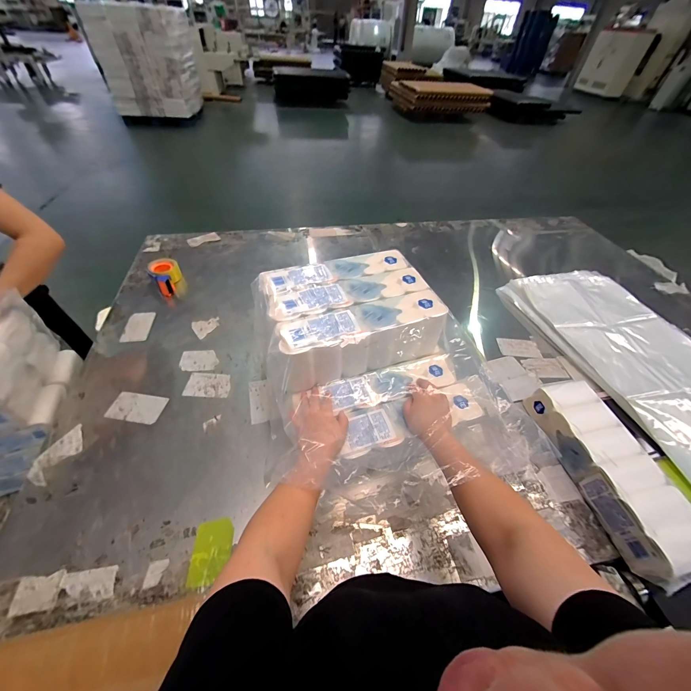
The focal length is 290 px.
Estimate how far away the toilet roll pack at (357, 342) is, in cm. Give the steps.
Edges: (268, 364), (448, 313)
True size ≈ 42.2 cm
Size in pixels = √((448 − 268)² + (364 − 313)²) = 187 px
Distance from the camera = focal length × true size ÷ size in pixels = 290 × 42.2 ÷ 187 = 65.4 cm
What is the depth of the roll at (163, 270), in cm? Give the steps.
Edges: (147, 265), (183, 276)
True size ≈ 13.5 cm
Size in pixels = √((183 − 147)² + (276 − 265)²) = 38 px
Distance from the camera = focal length × true size ÷ size in pixels = 290 × 13.5 ÷ 38 = 103.0 cm
